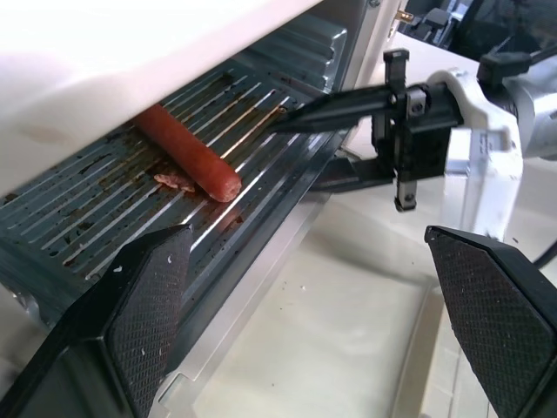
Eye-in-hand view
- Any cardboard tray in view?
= nope
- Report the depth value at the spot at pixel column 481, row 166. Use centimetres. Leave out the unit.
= 14.1
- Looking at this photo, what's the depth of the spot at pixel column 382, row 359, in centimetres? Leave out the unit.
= 21.7
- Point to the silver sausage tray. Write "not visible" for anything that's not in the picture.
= column 131, row 210
